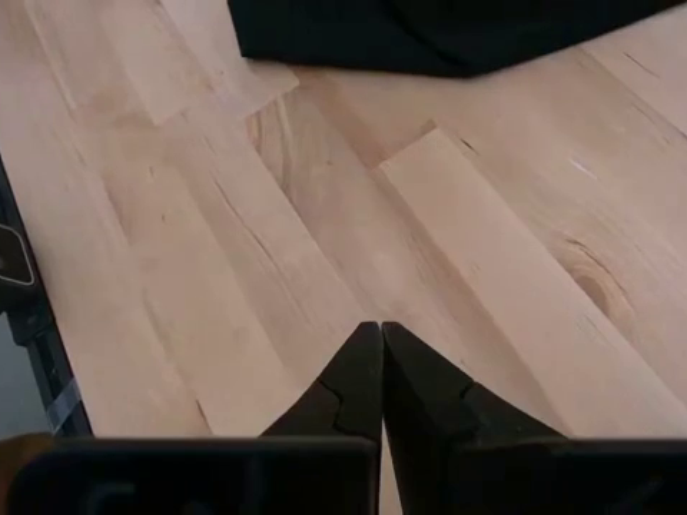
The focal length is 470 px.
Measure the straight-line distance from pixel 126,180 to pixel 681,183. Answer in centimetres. 30.5 centimetres or so.
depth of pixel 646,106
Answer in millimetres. Somewhere near 241 millimetres.
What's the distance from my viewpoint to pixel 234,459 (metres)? It's about 0.035 metres away.
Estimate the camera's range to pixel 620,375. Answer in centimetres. I'd estimate 20.0 centimetres.
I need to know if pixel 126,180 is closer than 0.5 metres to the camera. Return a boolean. true
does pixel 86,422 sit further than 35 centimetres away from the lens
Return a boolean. false
